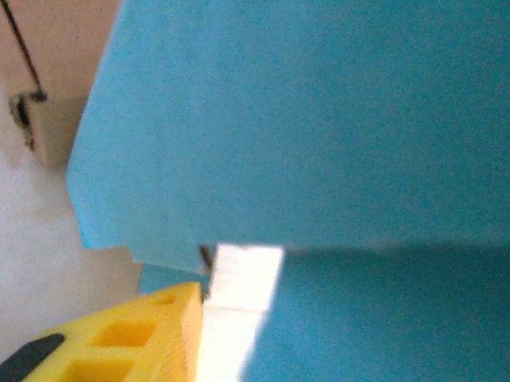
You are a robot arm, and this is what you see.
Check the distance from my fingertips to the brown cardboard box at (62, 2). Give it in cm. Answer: 8.3 cm
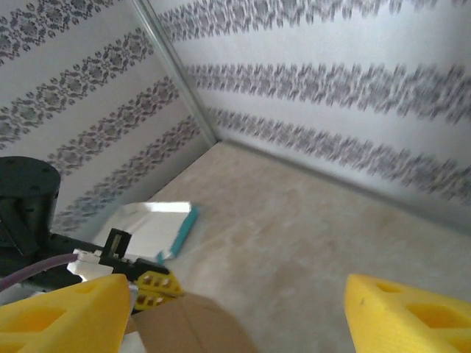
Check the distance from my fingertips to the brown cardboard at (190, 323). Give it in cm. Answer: 23.4 cm
